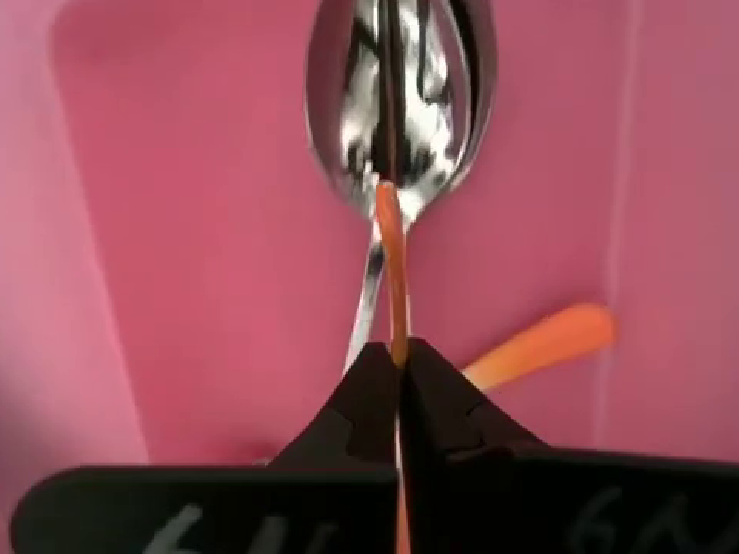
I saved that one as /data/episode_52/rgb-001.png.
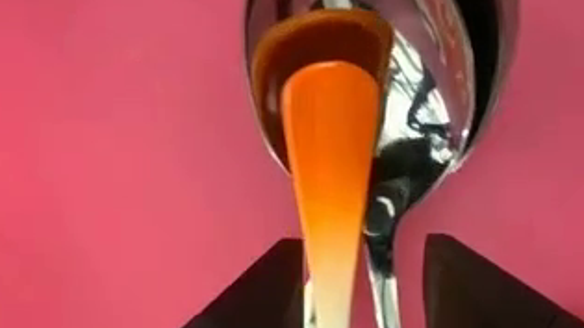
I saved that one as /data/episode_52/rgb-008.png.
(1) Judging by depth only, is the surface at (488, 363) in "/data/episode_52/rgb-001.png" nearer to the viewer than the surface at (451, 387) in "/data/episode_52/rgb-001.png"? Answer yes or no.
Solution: no
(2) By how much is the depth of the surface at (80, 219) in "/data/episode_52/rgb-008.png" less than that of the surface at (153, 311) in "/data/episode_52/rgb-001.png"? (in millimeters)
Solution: 27 mm
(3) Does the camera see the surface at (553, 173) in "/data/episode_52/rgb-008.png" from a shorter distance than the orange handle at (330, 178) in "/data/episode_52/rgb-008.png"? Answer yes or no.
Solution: no
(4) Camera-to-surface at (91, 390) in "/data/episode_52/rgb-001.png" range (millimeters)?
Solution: 189 mm
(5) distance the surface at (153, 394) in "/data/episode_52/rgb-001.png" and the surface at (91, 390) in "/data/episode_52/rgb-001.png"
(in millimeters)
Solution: 29 mm
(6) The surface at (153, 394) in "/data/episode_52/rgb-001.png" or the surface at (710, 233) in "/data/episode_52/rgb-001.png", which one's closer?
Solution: the surface at (710, 233) in "/data/episode_52/rgb-001.png"
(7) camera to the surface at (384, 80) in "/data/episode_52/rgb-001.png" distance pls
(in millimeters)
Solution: 112 mm
